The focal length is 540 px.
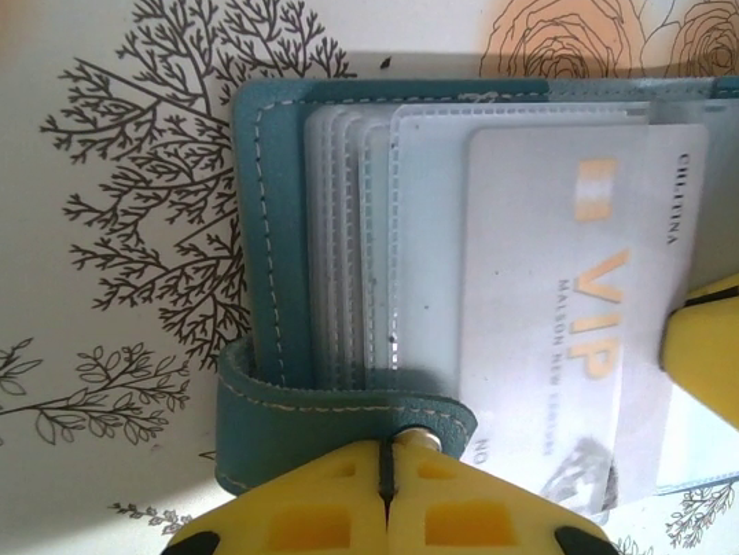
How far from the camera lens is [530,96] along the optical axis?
9.2 cm

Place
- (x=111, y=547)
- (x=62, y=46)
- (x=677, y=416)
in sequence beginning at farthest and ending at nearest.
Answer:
1. (x=677, y=416)
2. (x=111, y=547)
3. (x=62, y=46)

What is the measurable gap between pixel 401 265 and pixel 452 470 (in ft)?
0.105

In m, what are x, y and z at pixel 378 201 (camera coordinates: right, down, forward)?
(0.001, -0.012, 0.082)

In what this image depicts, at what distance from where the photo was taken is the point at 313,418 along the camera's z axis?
0.084 m

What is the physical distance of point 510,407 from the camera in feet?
0.338

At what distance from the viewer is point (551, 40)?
0.100 meters

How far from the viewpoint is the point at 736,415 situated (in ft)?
0.331

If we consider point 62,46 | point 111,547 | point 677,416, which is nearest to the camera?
point 62,46

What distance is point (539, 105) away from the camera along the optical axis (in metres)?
0.089

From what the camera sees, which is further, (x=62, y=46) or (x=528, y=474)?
(x=528, y=474)

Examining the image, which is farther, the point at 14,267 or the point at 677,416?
the point at 677,416

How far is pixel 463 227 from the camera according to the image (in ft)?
0.290

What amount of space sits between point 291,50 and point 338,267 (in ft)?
0.114

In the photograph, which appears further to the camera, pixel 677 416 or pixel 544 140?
pixel 677 416

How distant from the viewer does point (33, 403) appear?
8.2 centimetres

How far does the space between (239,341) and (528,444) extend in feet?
0.200

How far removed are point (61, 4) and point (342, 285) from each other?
54mm

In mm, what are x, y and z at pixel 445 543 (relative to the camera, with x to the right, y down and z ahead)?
(10, 35, 71)

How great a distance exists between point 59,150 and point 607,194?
9.1 cm

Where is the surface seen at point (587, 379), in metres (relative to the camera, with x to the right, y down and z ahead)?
(0.045, 0.021, 0.109)

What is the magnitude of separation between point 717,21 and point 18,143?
5.38 inches

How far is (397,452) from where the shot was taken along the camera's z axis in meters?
0.085
